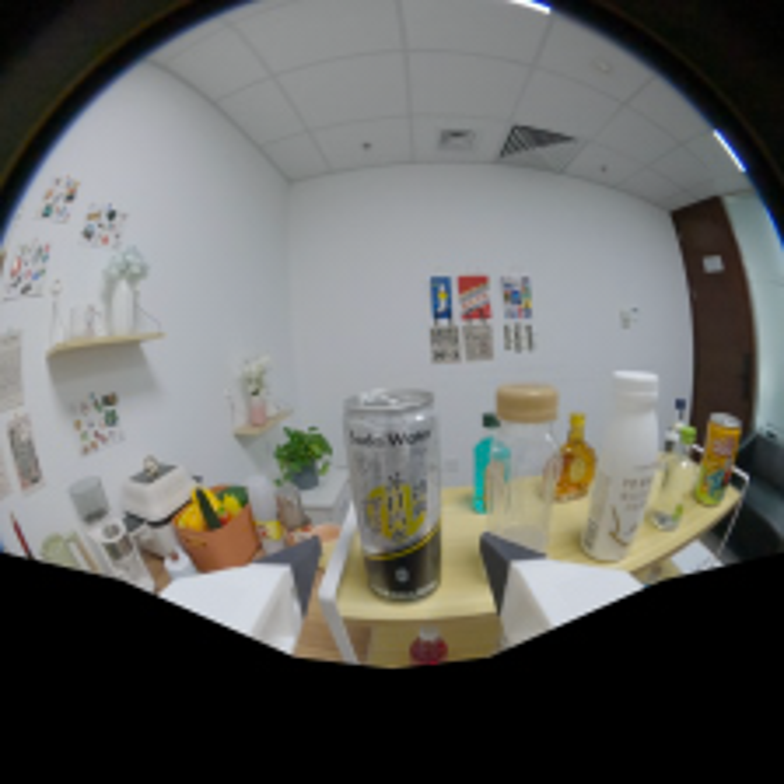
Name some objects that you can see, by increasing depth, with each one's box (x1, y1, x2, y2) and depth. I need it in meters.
white plastic bottle: [581, 371, 658, 560], 0.157 m
clear glass bottle: [486, 385, 560, 553], 0.165 m
amber glass bottle: [556, 413, 595, 500], 0.271 m
brown basket: [175, 504, 259, 570], 0.580 m
white flower vase: [248, 396, 266, 427], 1.324 m
green potted plant: [273, 427, 332, 490], 1.339 m

